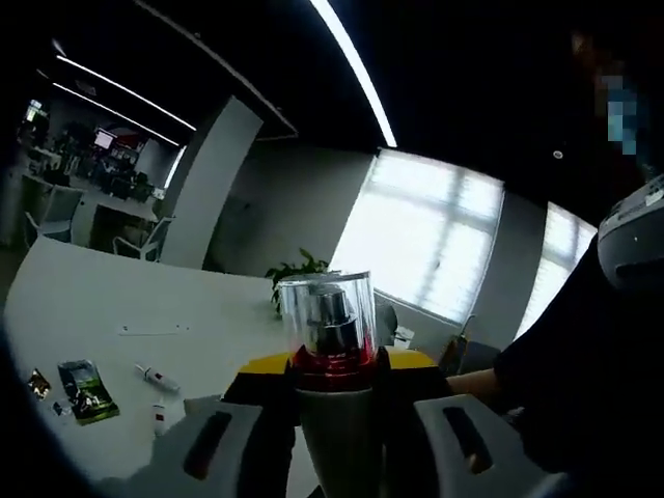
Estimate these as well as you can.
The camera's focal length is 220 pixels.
point (273, 270) z-depth (m):
1.12
camera-nearest of point (197, 338) and point (271, 183):
point (197, 338)
nearest to cam (point (217, 256)|point (230, 114)):
point (230, 114)
